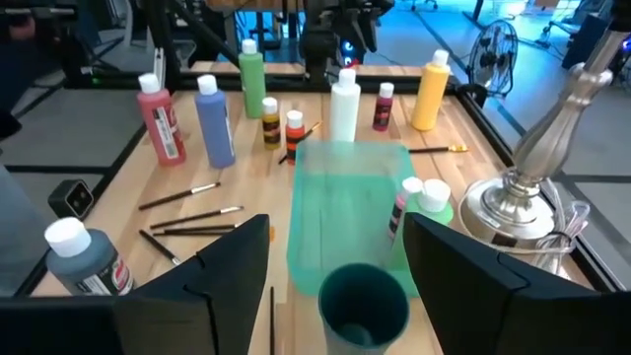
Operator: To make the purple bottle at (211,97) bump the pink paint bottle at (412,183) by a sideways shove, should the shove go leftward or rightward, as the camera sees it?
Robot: Rightward.
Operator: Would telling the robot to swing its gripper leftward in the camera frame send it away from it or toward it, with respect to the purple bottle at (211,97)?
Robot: Toward it.
